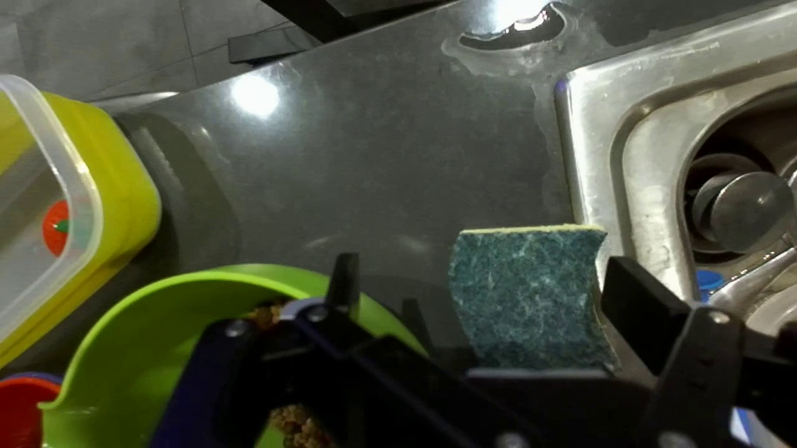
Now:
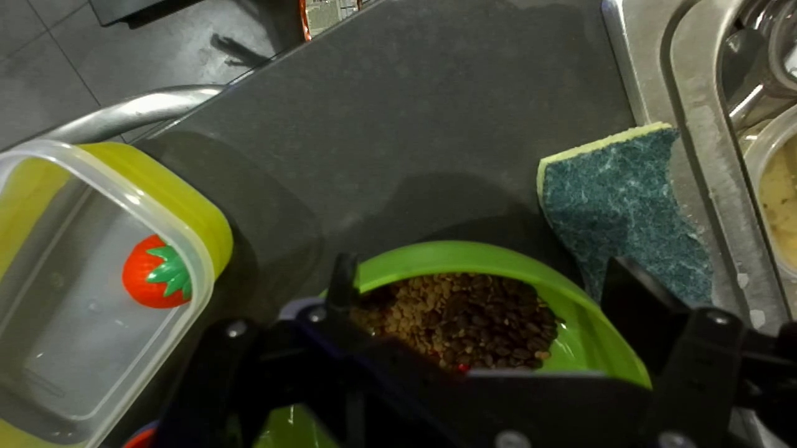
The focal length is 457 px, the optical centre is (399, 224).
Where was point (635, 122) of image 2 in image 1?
[574, 219]
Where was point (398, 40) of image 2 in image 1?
[354, 78]
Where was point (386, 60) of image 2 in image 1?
[340, 94]
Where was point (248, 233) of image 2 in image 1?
[179, 223]
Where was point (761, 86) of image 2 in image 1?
[793, 248]
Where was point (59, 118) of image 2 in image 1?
hidden
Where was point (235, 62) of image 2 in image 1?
hidden
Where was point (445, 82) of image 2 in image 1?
[388, 127]
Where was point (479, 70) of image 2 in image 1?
[423, 123]
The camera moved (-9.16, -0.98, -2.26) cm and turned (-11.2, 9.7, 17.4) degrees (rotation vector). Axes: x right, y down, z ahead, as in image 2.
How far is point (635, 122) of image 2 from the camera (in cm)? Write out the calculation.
In image 1: (574, 219)
Lens distortion: small
With the camera's turn undone = (574, 219) rotated by (11.2, -9.7, -17.4) degrees = (472, 92)
Disparity in x = 472 - 635 = -163 px
Pixels from centre = 472 - 399 = 73 px
Depth = (focal length * move right - pixels from centre * move ahead) / disparity = (457 * (-9.16) - 73 * (-2.26)) / (-163) = (-4186.12 - (-164.98)) / (-163) = -4021.14 / (-163) = 24.7 cm
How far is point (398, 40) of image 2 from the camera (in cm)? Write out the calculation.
In image 1: (354, 78)
Lens distortion: small
With the camera's turn undone = (354, 78) rotated by (11.2, -9.7, -17.4) degrees = (205, 0)
Disparity in x = 205 - 398 = -193 px
Pixels from centre = 205 - 399 = -194 px
Depth = (focal length * move right - pixels from centre * move ahead) / disparity = (457 * (-9.16) - (-194) * (-2.26)) / (-193) = (-4186.12 - 438.44) / (-193) = -4624.56 / (-193) = 24.0 cm
